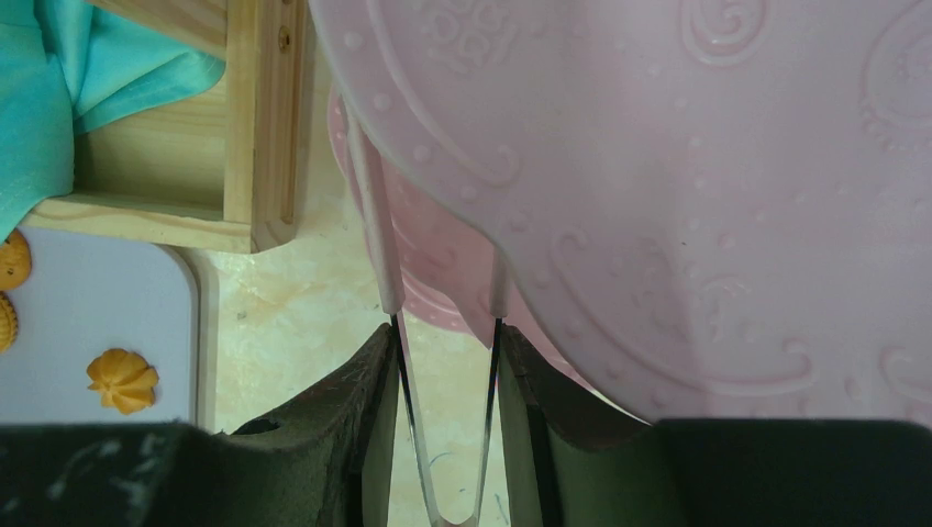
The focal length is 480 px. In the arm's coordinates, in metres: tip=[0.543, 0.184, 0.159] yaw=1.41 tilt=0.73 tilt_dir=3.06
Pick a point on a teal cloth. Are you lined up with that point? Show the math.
Teal cloth: pixel (91, 68)
Spot straight below the gripper: (473, 269)
Offset right in the picture ≈ -0.205 m
Offset up in the picture ≈ 0.110 m
Picture right, in the arm's axes = (cos(yaw), sin(yaw)) = (cos(1.41), sin(1.41)) = (0.160, 0.987)
Picture up, in the arm's axes = (-sin(yaw), cos(yaw)) = (-0.987, 0.160)
Move = offset right · picture right + offset up · picture up = -0.205 · (0.160, 0.987) + 0.110 · (-0.987, 0.160) = (-0.141, -0.185) m
New position = tip + move = (0.543, 0.184) + (-0.141, -0.185) = (0.402, -0.001) m
Length of the move = √((-0.141)² + (-0.185)²) = 0.233 m
Lined up (within 0.02 m)? 0.233 ≥ 0.02, so no
